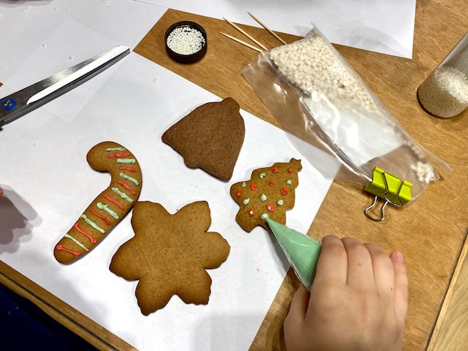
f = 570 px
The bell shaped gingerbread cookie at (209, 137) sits 16.4 inches from the camera.
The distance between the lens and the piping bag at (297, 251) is 14.5 inches.
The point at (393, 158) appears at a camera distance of 16.5 inches.
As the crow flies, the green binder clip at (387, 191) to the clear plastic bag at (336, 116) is 2.8 inches.
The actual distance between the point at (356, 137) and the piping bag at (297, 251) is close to 4.3 inches.
